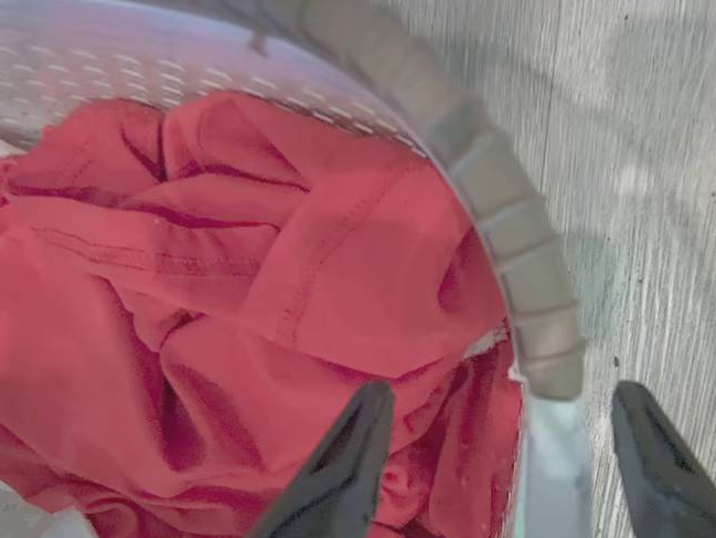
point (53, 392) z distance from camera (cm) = 21
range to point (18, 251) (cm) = 22
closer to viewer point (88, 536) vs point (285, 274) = point (285, 274)
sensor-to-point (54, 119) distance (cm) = 23
